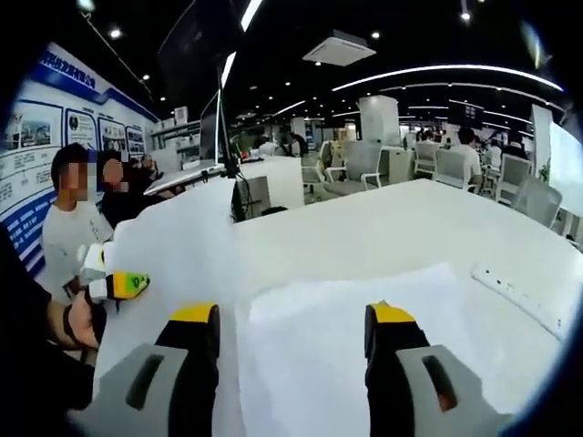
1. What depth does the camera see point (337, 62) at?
2.521 m
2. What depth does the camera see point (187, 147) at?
3.893 m
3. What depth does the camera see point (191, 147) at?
3.944 m
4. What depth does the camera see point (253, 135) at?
5.042 m
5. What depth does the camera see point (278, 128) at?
5.075 m
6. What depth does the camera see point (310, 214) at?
0.497 m
